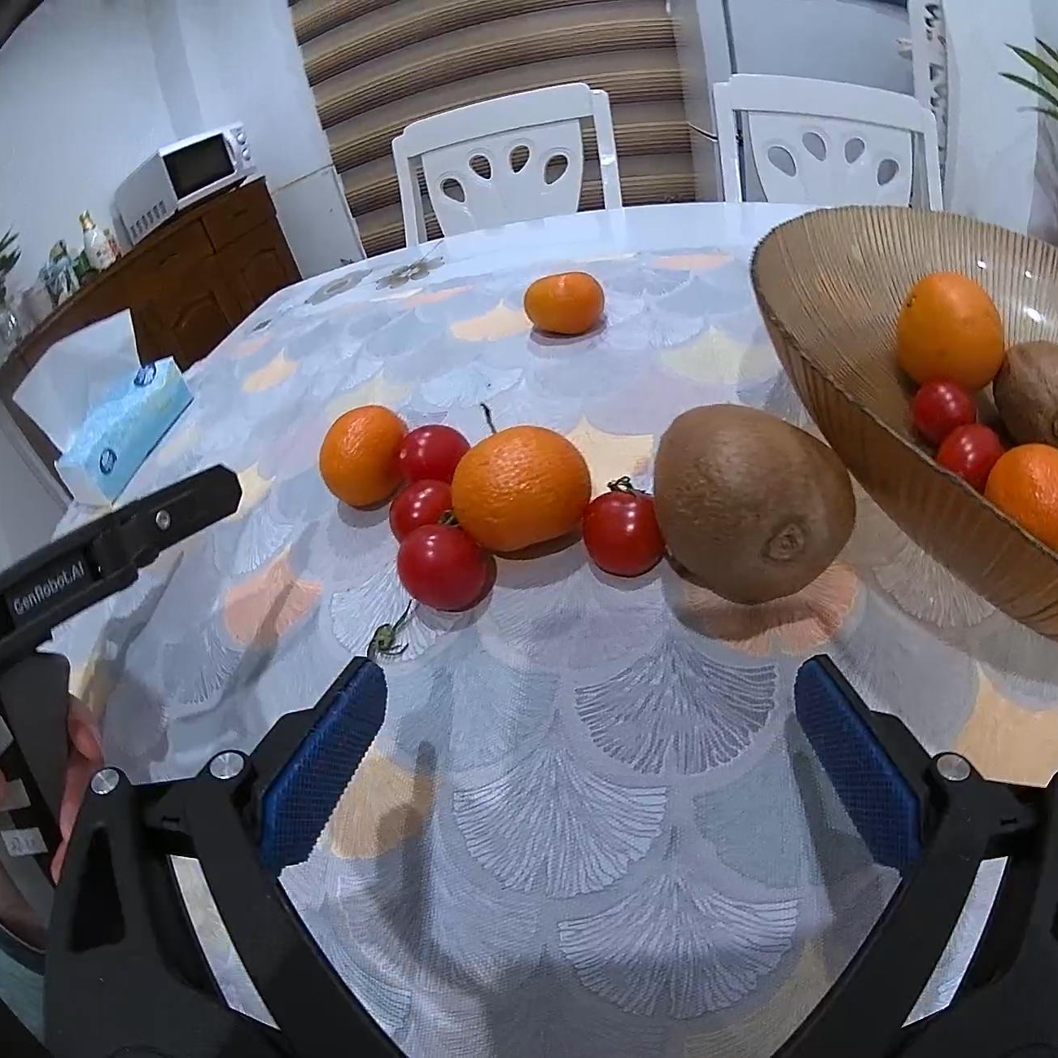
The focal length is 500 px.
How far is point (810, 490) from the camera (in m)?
0.12
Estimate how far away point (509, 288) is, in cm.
32.7
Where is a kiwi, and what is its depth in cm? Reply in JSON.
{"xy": [756, 505], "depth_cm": 11.8}
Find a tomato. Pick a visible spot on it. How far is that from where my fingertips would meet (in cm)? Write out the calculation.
Where the fingertips would meet: at (589, 661), depth ≈ 12.9 cm
Tomato: at (623, 534), depth ≈ 14.9 cm
Forward = object depth − fingertip depth = 14.9 − 12.9 = 2.0 cm
Right of the fingertips ≈ 1.0 cm
Down from the fingertips ≈ -3.3 cm
Straight-line distance = √(forward² + right² + down²) = √(2.0² + 1.0² + (-3.3)²) = 4.0 cm
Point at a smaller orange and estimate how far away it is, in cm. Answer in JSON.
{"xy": [363, 456], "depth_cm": 18.4}
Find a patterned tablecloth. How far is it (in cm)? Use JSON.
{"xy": [626, 815], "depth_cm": 11.2}
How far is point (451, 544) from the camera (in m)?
0.15
